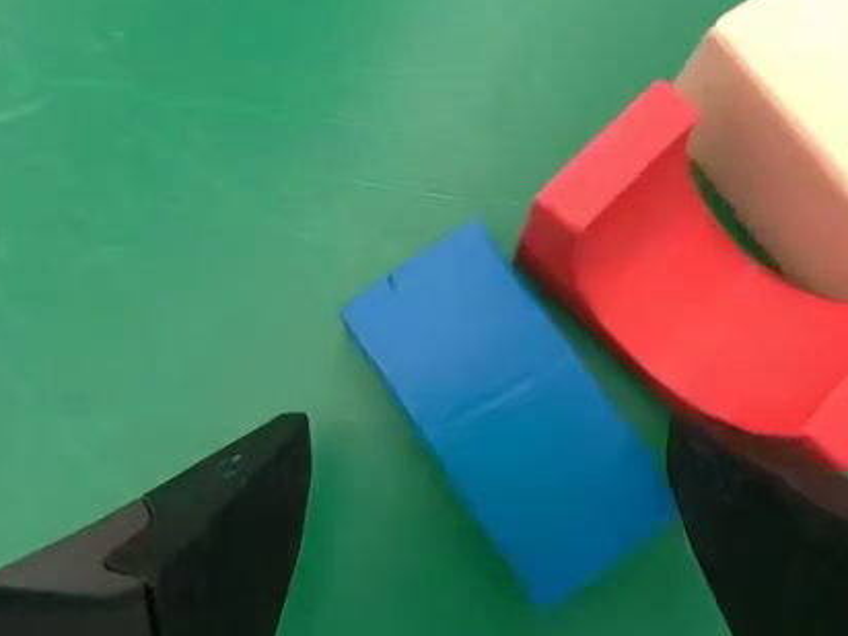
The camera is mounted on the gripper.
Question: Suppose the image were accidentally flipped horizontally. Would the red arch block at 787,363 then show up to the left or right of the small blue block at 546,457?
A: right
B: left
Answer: B

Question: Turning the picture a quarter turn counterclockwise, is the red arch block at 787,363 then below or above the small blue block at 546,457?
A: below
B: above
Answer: B

